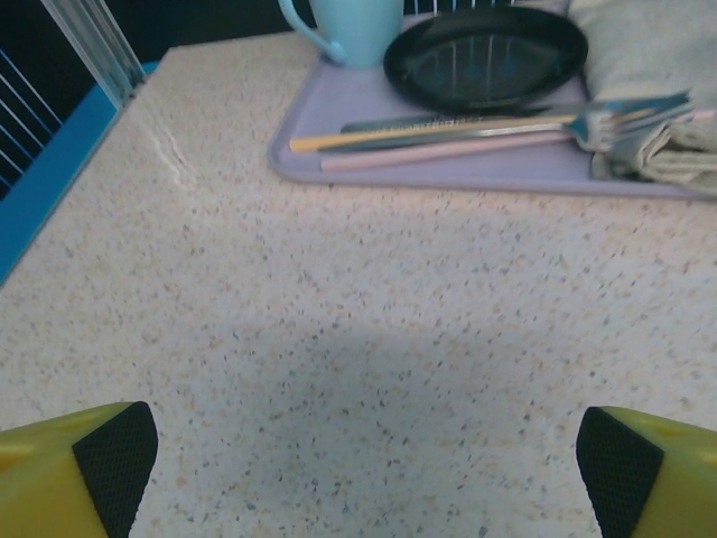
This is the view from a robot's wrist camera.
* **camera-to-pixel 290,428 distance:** 201 mm
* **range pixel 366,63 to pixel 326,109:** 63 mm
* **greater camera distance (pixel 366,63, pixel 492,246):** pixel 366,63
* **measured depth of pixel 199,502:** 188 mm
